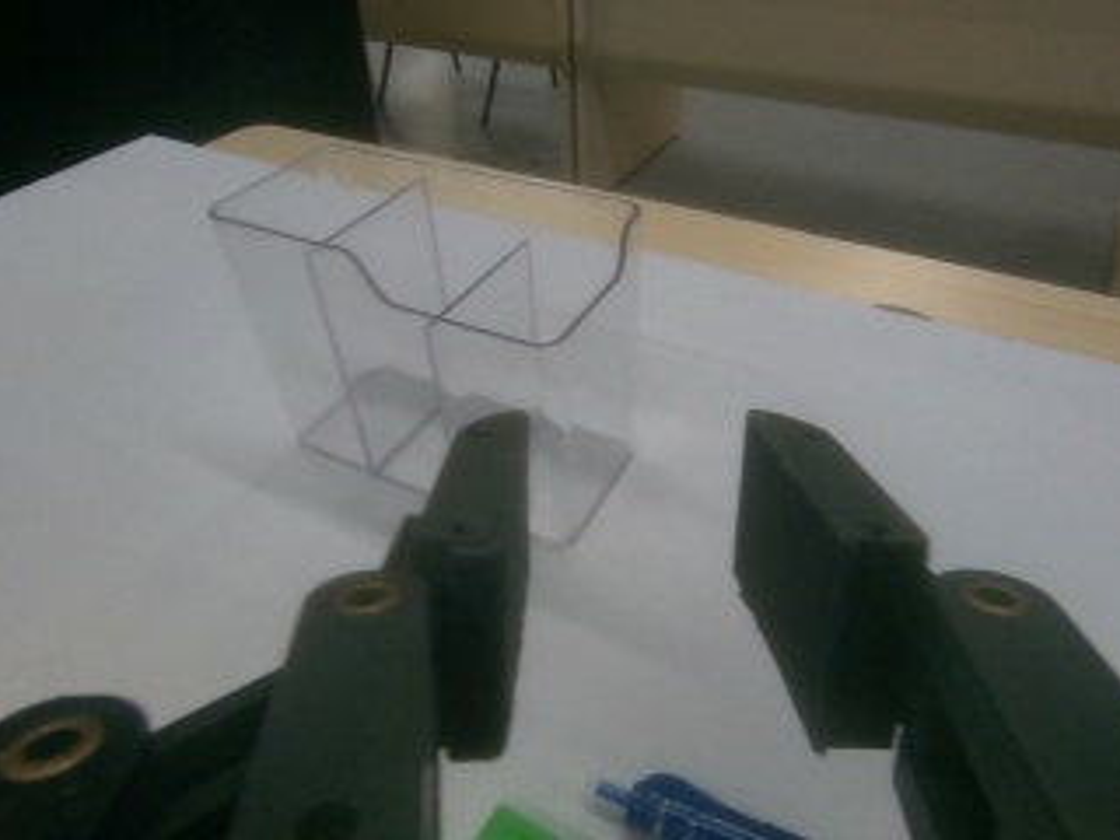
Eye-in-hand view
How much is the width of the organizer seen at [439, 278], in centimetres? around 13.4 centimetres
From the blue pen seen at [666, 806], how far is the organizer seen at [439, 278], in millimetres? around 194 millimetres
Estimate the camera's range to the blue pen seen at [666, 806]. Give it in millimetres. around 188 millimetres
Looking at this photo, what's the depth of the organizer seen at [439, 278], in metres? around 0.288 metres
